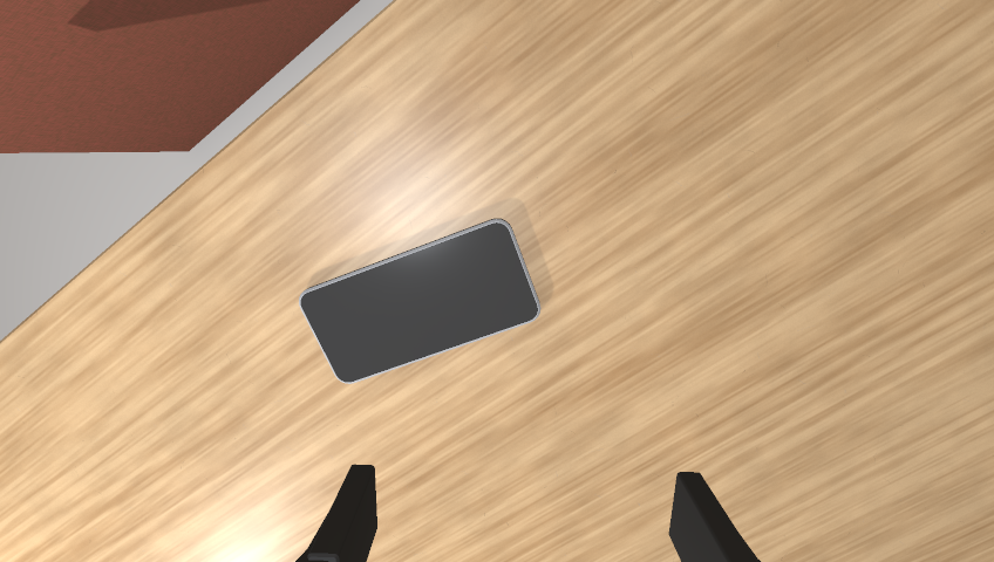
Is 0.09 m more than the distance from the fingertips to the phone near [422, 302]?
Answer:
No
gap between jaw tips and the spot at pixel [226, 199]? (in metres) Number only.
Answer:
0.281
What's the approach-axis offset to the spot at pixel [393, 459] from the fingertips? (in metres) Number only.
Answer:
0.200
